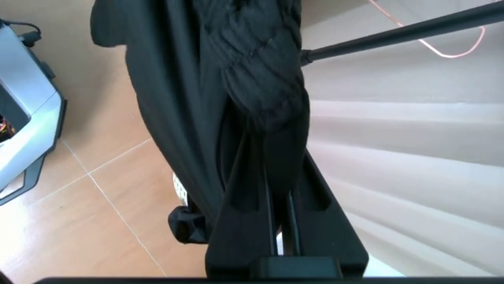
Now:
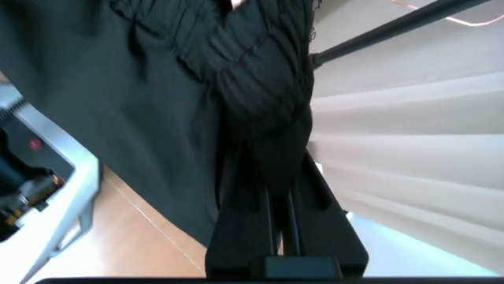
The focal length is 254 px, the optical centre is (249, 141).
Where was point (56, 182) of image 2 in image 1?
[1, 129]
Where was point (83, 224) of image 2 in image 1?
[27, 181]
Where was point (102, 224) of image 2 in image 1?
[47, 186]
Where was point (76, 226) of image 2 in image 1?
[19, 181]
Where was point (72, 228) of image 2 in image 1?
[12, 182]
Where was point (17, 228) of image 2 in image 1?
out of view
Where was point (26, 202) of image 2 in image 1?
out of view
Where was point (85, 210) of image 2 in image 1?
[33, 166]
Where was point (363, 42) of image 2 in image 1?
[355, 46]
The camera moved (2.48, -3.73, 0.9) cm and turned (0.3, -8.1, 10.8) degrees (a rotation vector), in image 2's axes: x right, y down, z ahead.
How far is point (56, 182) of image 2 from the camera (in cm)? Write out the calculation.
Same point in image 1: (1, 129)
Lens distortion: small
Without the rotation = (1, 129) rotated by (-0.3, 8.1, -10.8) degrees = (65, 170)
Disparity in y = 170 − 182 = -12 px
Pixels from centre = 170 − 141 = 29 px
Depth = (focal length × move down − pixels from centre × move ahead) / disparity = (254 × (-3.73) − 29 × 0.9) / (-12) = (-947.42 − 26.1) / (-12) = -973.52 / (-12) = 81.1 cm
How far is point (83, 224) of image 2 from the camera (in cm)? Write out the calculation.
Same point in image 1: (27, 181)
Lens distortion: small
Without the rotation = (27, 181) rotated by (-0.3, 8.1, -10.8) degrees = (93, 212)
Disparity in y = 212 − 224 = -12 px
Pixels from centre = 212 − 141 = 71 px
Depth = (focal length × move down − pixels from centre × move ahead) / disparity = (254 × (-3.73) − 71 × 0.9) / (-12) = (-947.42 − 63.9) / (-12) = -1011.32 / (-12) = 84.3 cm
